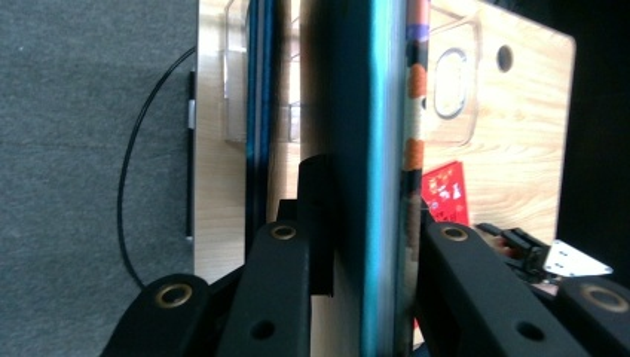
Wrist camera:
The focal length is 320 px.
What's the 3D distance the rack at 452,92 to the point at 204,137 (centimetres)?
28.9 centimetres

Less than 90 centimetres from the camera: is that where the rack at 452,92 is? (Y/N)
Y

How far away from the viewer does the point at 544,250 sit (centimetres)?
55.0 centimetres

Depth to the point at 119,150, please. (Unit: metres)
0.867 metres

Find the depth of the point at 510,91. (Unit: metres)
0.622 metres

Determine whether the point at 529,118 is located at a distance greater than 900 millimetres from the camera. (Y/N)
N

